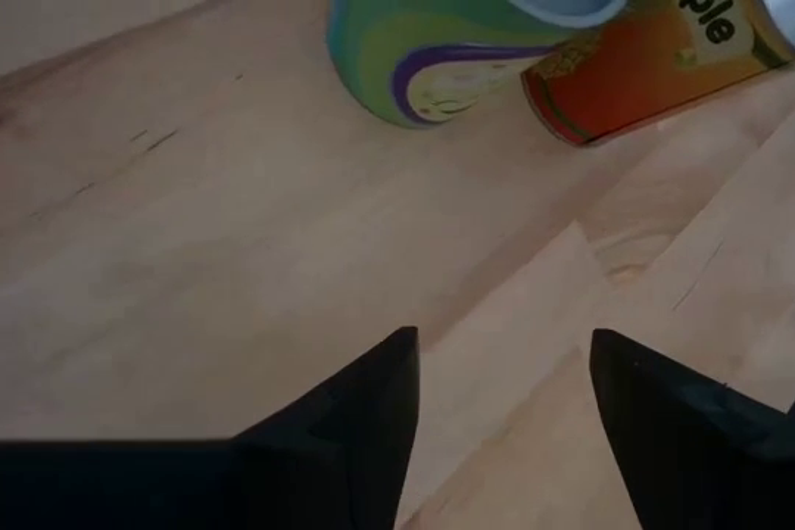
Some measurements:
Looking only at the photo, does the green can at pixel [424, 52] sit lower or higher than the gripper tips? higher
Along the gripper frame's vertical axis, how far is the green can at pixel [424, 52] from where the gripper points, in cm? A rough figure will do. up: 7
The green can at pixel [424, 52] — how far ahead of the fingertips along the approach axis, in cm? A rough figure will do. 5
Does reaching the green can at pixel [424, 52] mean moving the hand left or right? left
